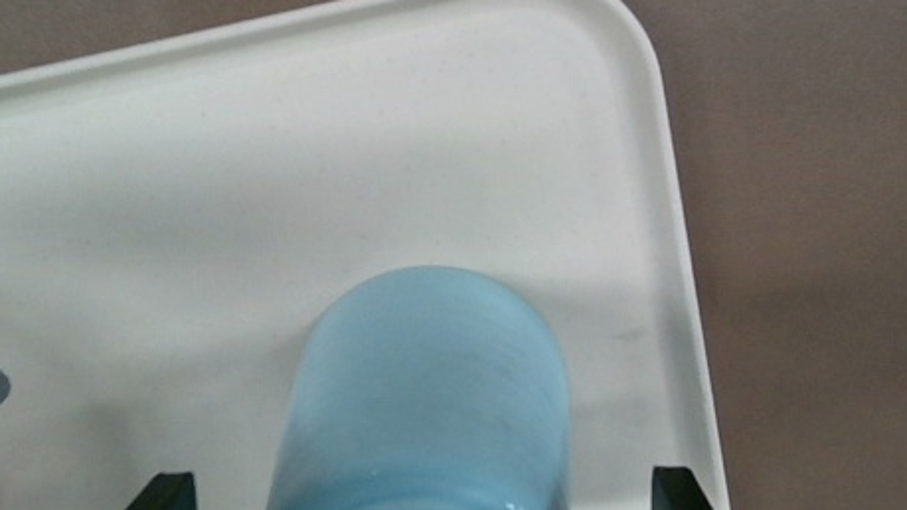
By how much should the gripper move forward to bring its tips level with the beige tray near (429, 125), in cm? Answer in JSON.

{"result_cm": 4.1}

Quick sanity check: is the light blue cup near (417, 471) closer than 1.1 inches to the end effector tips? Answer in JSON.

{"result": false}

